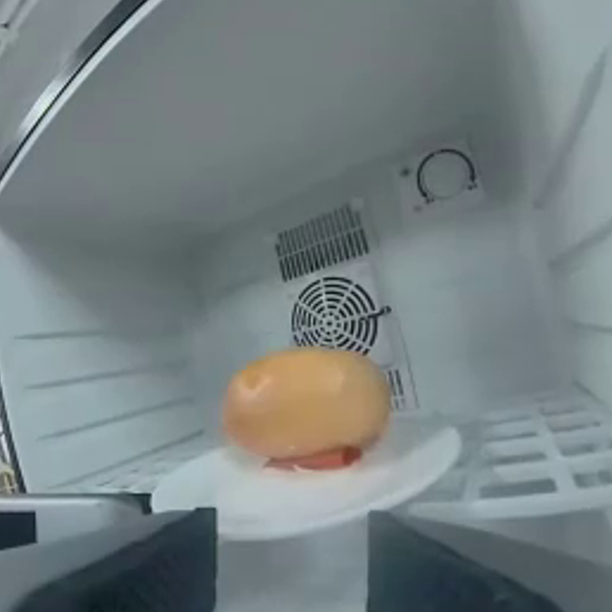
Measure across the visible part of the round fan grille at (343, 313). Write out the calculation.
True size ≈ 7.6 cm
Edge pixels: (295, 308), (378, 318)
Size in the image = √((378 − 295)² + (318 − 308)²) = 84 px
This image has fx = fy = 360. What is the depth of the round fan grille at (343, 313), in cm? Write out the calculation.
Depth = focal length × true size / size in the image = 360 × 7.6 / 84 = 32.6 cm
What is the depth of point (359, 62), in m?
0.176
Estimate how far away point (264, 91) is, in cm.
19.1
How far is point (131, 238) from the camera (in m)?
0.336
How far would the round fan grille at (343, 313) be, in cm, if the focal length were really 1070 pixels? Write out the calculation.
Depth = focal length × true size / size in the image = 1070 × 7.6 / 84 = 96.8 cm
